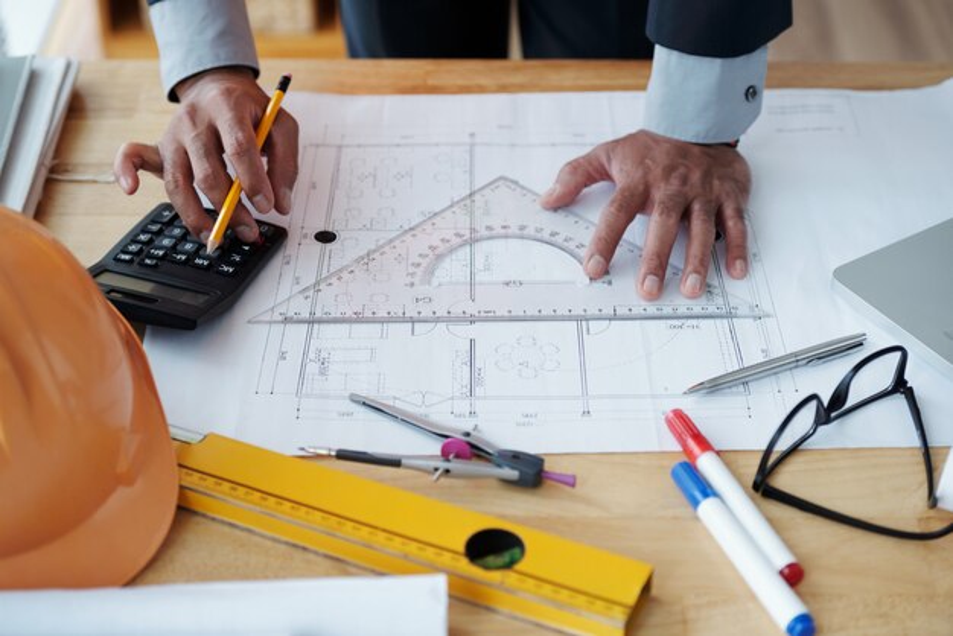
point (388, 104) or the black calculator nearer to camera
The black calculator.
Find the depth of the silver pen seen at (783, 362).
Approx. 95 cm.
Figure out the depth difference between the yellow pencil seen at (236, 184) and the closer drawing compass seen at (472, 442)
Approx. 14 cm.
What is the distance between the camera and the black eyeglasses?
Approx. 92 cm.
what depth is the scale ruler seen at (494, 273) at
Approx. 102 cm.
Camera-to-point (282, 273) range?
Approx. 102 cm.
